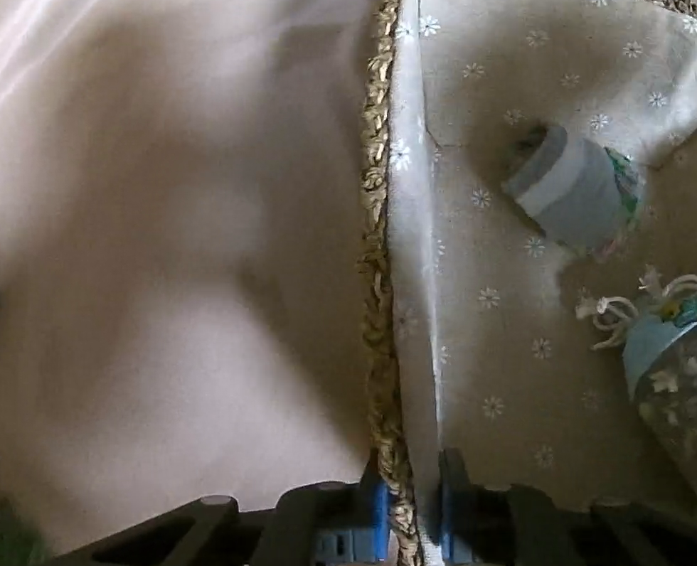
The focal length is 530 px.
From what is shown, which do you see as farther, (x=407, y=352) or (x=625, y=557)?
(x=407, y=352)

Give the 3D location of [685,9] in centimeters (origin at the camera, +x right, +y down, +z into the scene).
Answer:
(13.7, -12.5, 17.1)

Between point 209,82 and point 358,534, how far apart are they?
0.224 metres

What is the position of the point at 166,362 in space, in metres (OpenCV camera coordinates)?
(-0.077, 0.031, 0.210)

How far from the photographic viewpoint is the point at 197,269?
0.219 meters

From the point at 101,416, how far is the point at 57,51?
21.7 cm

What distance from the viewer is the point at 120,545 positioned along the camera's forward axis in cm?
7.9

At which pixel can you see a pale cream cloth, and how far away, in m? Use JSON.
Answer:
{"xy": [130, 159], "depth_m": 0.236}

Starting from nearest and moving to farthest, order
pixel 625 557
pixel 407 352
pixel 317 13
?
pixel 625 557 < pixel 407 352 < pixel 317 13

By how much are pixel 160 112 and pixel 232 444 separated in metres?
0.162

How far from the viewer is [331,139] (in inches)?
9.26

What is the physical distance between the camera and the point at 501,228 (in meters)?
0.230

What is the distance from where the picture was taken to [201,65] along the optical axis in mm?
249

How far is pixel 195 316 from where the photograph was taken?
21.4 cm

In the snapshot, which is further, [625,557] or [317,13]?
[317,13]

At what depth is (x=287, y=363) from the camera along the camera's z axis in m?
0.209

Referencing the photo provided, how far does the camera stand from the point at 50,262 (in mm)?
224

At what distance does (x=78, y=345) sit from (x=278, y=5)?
199 millimetres
